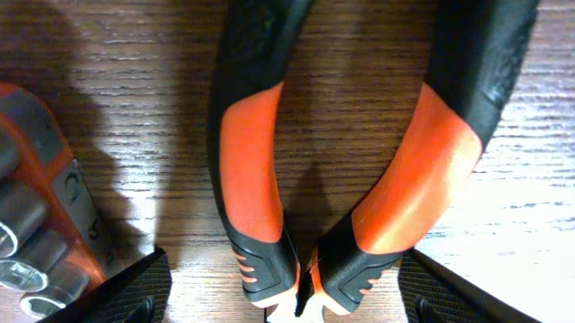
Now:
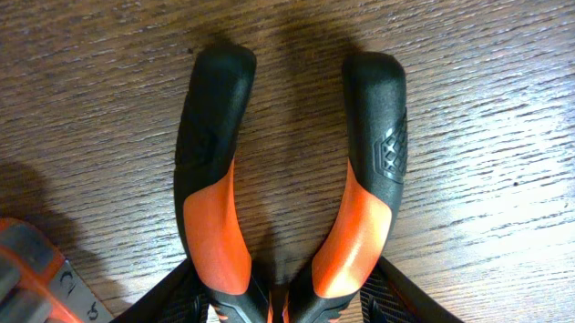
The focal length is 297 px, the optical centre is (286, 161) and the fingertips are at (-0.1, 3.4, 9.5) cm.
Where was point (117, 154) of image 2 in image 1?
[188, 27]
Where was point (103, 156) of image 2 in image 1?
[170, 26]
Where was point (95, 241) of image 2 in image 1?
[119, 142]
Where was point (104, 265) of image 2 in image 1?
[121, 175]
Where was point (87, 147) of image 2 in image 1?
[151, 6]
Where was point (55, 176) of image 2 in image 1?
[93, 37]
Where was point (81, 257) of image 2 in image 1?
[95, 159]
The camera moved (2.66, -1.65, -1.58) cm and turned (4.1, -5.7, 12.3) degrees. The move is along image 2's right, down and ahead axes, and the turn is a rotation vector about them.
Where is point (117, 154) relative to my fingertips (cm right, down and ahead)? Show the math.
In image 1: (188, 27)
Lens distortion: small
Without the rotation = (188, 27) rotated by (-4.1, 5.7, -12.3) degrees = (199, 75)
Disparity in x = 199 − 117 = 82 px
Pixels from centre = 199 − 286 = -87 px
Depth = (focal length × move right − pixels from centre × move ahead) / disparity = (297 × 2.66 − (-87) × (-1.58)) / 82 = (790.02 − 137.46) / 82 = 652.56 / 82 = 8.0 cm
Right of the camera = (x − centre x) × depth / focal length = (117 − 286) × 8.0 / 297 = -4.6 cm
Down from the camera = (y − centre y) × depth / focal length = (154 − 161) × 8.0 / 297 = -0.2 cm
Offset = (right, down, depth) − fingertips = (-4.6, -0.2, 8.0) − (-0.1, 3.4, 9.5) = (-4.5, -3.6, -1.5) cm
If I closed now, would that point be between the fingertips? no
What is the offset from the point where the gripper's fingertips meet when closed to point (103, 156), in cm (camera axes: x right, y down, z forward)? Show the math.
In image 1: (170, 26)
Lens distortion: small
Without the rotation = (170, 26) rotated by (-4.1, 5.7, -12.3) degrees = (183, 78)
Disparity in x = 183 − 103 = 80 px
Pixels from centre = 183 − 286 = -103 px
Depth = (focal length × move right − pixels from centre × move ahead) / disparity = (297 × 2.66 − (-103) × (-1.58)) / 80 = (790.02 − 162.74) / 80 = 627.28 / 80 = 7.8 cm
Right of the camera = (x − centre x) × depth / focal length = (103 − 286) × 7.8 / 297 = -4.8 cm
Down from the camera = (y − centre y) × depth / focal length = (156 − 161) × 7.8 / 297 = -0.1 cm
Offset = (right, down, depth) − fingertips = (-4.8, -0.1, 7.8) − (-0.1, 3.4, 9.5) = (-4.7, -3.5, -1.7) cm
If I closed now, would that point be between the fingertips? no
